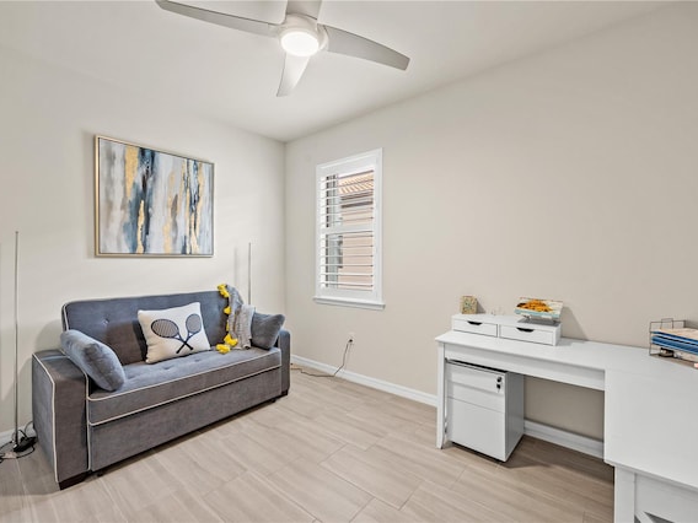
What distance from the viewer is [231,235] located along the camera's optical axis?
140 inches

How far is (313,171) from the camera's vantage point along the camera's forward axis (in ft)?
12.2

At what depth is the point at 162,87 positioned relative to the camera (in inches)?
108

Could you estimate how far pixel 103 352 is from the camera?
75.3 inches

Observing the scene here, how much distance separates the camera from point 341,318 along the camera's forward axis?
137 inches

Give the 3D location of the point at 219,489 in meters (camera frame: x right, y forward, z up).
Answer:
(-0.69, 1.79, -1.22)

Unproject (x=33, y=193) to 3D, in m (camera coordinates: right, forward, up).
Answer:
(-2.20, 2.37, 0.48)

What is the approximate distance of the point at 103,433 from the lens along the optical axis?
6.24ft

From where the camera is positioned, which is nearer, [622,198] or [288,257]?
[622,198]

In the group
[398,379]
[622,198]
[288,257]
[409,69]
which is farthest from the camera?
[288,257]

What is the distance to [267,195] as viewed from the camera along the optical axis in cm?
388

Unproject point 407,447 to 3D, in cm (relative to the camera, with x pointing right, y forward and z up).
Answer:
(38, 215, -122)

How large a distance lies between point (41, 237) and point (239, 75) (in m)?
1.84

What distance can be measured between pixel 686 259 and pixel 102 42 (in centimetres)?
373

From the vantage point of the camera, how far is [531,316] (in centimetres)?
210

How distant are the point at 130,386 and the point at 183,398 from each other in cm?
34

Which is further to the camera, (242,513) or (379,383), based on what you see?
(379,383)

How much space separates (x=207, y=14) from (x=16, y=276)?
217 centimetres

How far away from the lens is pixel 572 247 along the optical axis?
2.11m

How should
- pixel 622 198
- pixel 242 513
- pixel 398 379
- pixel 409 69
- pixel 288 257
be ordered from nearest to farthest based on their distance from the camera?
pixel 242 513, pixel 622 198, pixel 409 69, pixel 398 379, pixel 288 257

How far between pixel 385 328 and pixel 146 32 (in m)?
2.78

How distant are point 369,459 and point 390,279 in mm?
1484

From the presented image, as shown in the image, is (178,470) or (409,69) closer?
(178,470)
